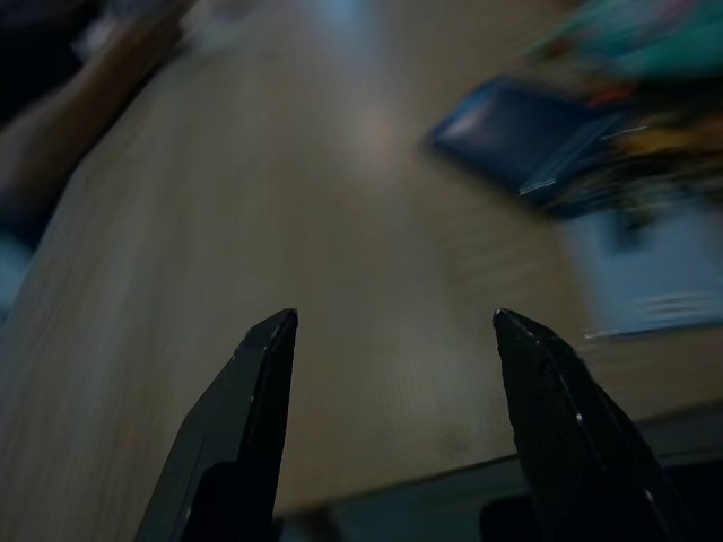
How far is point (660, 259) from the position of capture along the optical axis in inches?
7.68

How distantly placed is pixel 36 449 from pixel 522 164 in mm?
330

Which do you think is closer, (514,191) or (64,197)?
(514,191)

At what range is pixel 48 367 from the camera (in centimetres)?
31.0

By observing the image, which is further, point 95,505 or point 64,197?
point 64,197

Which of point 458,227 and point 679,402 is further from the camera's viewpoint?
point 458,227

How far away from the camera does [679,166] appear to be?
8.43 inches

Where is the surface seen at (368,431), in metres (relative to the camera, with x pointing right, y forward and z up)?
(0.003, 0.203, -0.071)

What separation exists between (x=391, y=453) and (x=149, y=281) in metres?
0.223

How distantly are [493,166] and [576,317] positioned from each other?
4.02 inches

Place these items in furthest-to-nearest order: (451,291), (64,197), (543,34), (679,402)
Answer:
(64,197) > (543,34) > (451,291) > (679,402)

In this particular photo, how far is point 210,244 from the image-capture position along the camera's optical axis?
1.062 ft

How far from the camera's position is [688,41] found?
0.749 feet

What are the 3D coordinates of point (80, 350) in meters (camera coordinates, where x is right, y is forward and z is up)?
(-0.193, 0.308, -0.053)

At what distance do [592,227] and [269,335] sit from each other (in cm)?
18.4

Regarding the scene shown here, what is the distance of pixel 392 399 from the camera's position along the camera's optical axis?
0.208 metres

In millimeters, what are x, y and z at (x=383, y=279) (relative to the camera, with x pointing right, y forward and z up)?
(12, 250, -4)

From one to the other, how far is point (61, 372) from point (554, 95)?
364mm

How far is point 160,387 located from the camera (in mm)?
262

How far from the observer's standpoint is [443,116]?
310 millimetres

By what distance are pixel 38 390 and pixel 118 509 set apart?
12.6 cm

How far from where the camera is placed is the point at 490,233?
244 mm

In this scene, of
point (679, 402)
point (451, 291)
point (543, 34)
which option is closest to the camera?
point (679, 402)
